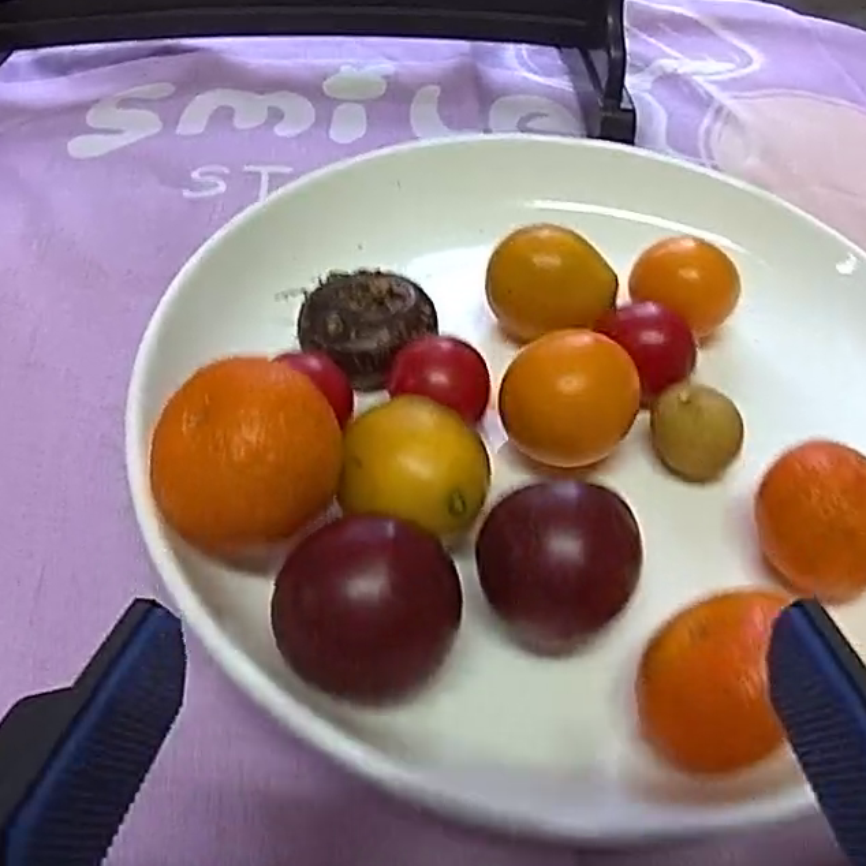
width of the big orange at (247, 444)	0.045 meters
farther object (the red tomato at (444, 370) | the white plate at (512, 741))	the red tomato
viewer distance to the big orange at (247, 444)	0.175 meters
